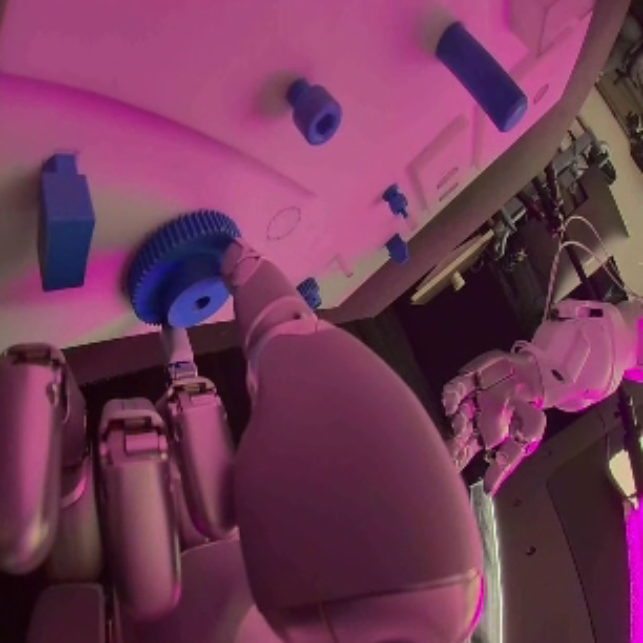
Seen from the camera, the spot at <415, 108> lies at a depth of five inches.
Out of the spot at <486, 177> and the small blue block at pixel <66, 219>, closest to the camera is the small blue block at pixel <66, 219>.
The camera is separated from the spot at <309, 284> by ten inches.
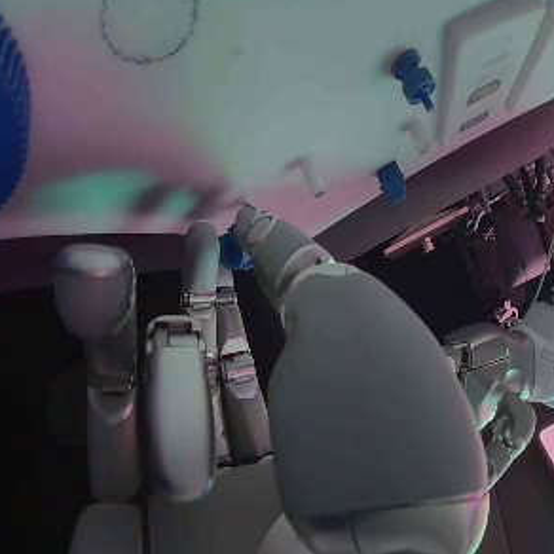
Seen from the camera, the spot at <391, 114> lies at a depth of five inches.
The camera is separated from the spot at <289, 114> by four inches.
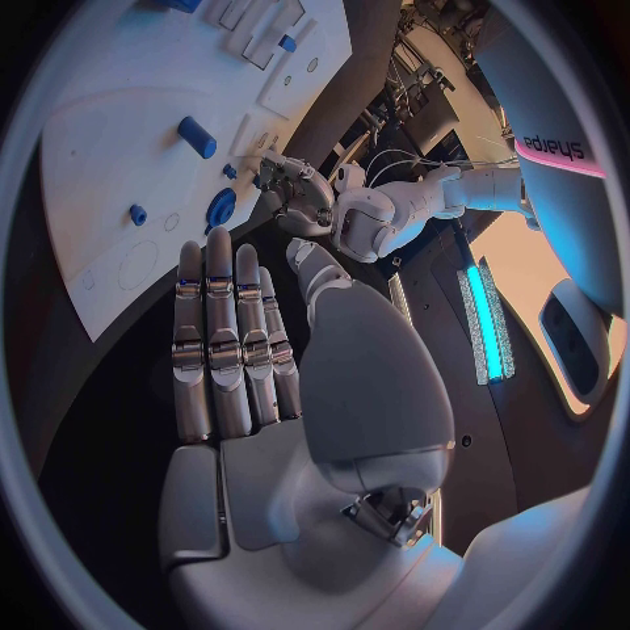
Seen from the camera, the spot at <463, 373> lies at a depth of forty-eight inches.
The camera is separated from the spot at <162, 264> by eight inches.
